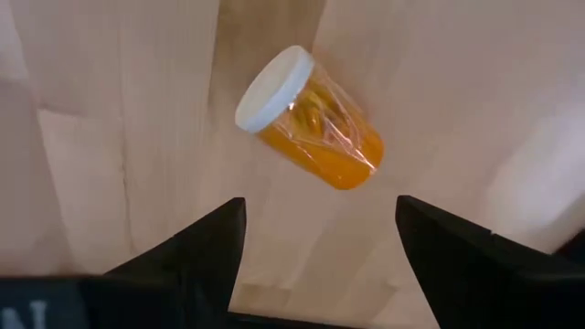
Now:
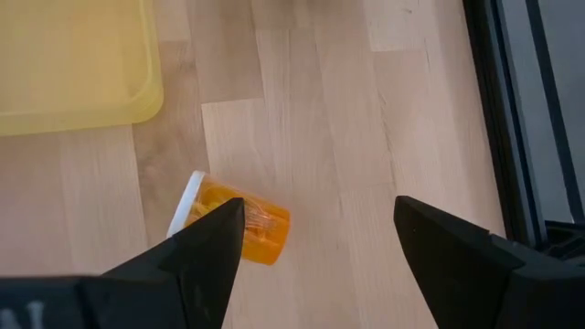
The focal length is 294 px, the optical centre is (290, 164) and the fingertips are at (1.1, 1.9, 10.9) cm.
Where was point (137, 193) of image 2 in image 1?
[211, 31]
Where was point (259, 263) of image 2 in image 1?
[329, 183]
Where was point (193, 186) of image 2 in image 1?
[296, 80]
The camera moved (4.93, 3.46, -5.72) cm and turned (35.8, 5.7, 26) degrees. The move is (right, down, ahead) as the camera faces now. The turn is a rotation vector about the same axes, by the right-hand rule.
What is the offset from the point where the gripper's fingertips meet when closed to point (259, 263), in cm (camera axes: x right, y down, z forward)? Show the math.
Same point in image 1: (329, 183)
Lens distortion: small
With the camera's turn undone = (329, 183) rotated by (-35.8, -5.7, -26) degrees = (360, 376)
Parallax in y = 376 − 263 = 113 px
Pixels from centre = 376 − 164 = 212 px
Depth = (focal length × move down − pixels from centre × move ahead) ÷ parallax = (294 × 3.46 − 212 × (-5.72)) ÷ 113 = (1017.24 − (-1212.64)) ÷ 113 = 2229.88 ÷ 113 = 19.7 cm
Right of the camera = (x − centre x) × depth ÷ focal length = (259 − 290) × 19.7 ÷ 294 = -2.1 cm
Down from the camera = (y − centre y) × depth ÷ focal length = (263 − 164) × 19.7 ÷ 294 = 6.6 cm
From the fingertips = (right, down, depth) − fingertips = (-2.1, 6.6, 19.7) − (1.1, 1.9, 10.9) = (-3.2, 4.7, 8.8) cm
Would closing now pinch that exact spot? no
